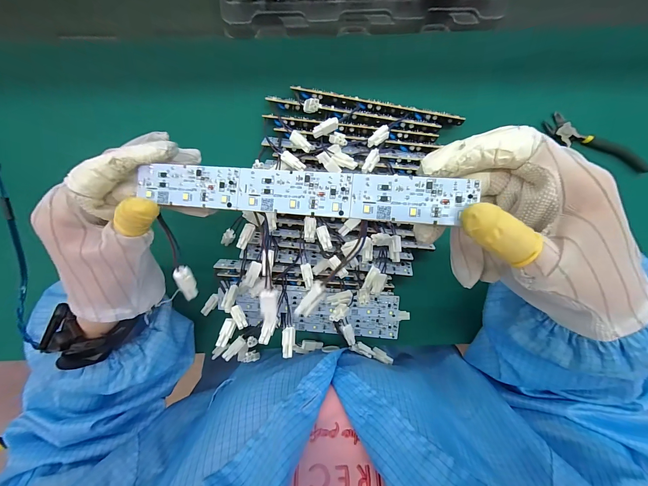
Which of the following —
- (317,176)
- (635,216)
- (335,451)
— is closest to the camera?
(317,176)

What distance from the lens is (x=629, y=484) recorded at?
19.9 centimetres

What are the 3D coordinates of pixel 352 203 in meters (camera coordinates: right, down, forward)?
(0.015, -0.021, 0.150)

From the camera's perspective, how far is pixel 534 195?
0.458 feet

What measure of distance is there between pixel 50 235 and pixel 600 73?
86.5 centimetres

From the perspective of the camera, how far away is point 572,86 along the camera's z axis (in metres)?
0.584

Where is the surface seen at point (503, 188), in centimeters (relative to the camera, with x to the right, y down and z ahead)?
(9.7, -3.0, 15.3)

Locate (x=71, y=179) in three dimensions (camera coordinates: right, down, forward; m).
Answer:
(-0.141, -0.036, 0.158)

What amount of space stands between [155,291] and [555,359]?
0.988ft

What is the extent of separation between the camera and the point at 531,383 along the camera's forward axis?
0.249 metres

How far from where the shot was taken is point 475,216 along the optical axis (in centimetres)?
13.0

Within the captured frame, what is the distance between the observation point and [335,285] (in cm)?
31.0

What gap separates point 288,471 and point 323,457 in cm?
3.6

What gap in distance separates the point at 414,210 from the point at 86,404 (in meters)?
0.343

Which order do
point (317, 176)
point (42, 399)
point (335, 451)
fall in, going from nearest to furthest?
point (317, 176)
point (335, 451)
point (42, 399)

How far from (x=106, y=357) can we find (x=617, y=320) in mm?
345

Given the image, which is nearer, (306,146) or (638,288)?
(638,288)

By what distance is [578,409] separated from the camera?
0.252 metres

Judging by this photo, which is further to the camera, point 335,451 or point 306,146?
point 306,146

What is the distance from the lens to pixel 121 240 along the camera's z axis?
17.4 cm

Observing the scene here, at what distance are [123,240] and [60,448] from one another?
22.2 centimetres

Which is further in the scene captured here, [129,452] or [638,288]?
[129,452]

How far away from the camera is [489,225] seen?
0.130 m
